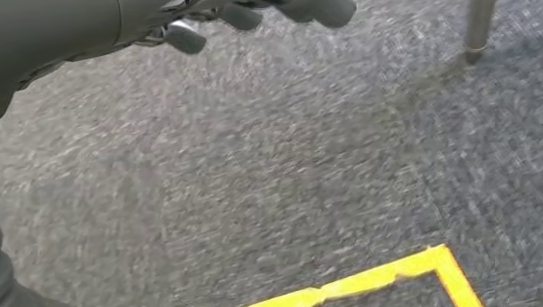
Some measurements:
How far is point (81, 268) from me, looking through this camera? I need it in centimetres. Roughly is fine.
70 cm
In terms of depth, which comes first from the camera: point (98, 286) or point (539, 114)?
Point (539, 114)
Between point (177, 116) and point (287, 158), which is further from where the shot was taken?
Point (177, 116)
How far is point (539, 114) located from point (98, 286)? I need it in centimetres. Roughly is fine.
77 cm
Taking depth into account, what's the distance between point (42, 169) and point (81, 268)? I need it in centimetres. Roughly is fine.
30 cm
